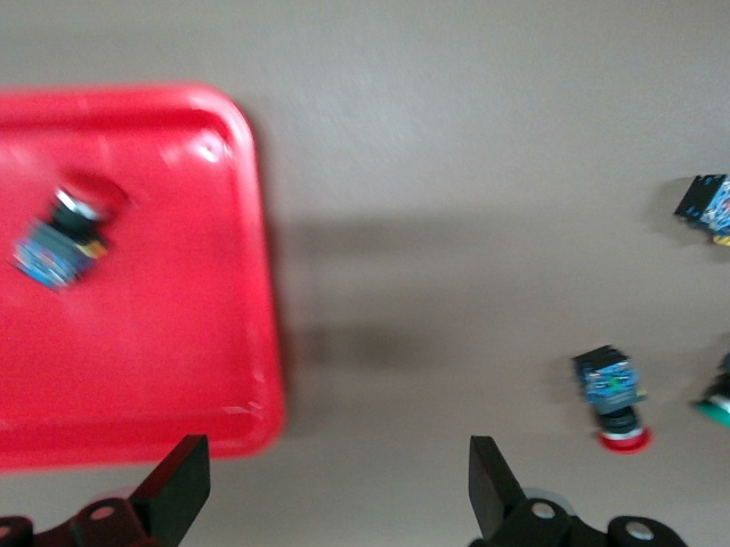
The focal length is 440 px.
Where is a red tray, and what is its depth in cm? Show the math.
Pixel: (153, 352)
Edge pixels: (128, 88), (142, 459)
Span in pixels = √((142 − 128)² + (459 − 88)²) = 371 px
Physical span ≈ 26.4 cm
Distance = focal length × physical span ÷ span in pixels = 440 × 26.4 ÷ 371 = 31.3 cm
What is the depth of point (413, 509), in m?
0.383
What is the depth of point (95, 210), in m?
0.288
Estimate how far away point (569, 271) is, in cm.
33.8
